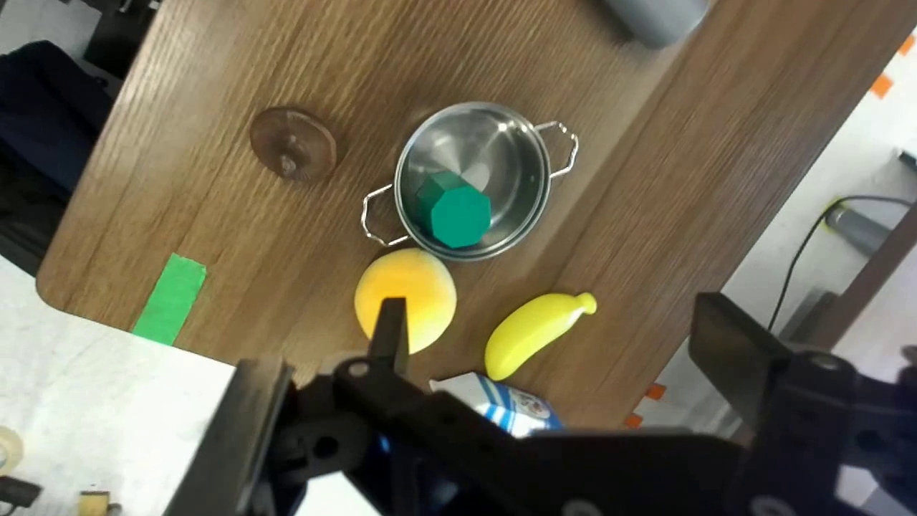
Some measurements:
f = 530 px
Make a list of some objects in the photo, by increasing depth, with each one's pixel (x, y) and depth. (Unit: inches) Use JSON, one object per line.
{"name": "brown wooden disc", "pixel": [294, 144], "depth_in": 10.9}
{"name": "green hexagonal block", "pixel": [452, 211], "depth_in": 11.7}
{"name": "green tape strip", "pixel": [170, 302], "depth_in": 12.5}
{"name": "silver metal pot", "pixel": [493, 147], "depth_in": 13.1}
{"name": "yellow banana", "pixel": [540, 321], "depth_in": 14.7}
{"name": "gray cylinder", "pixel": [864, 233], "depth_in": 52.2}

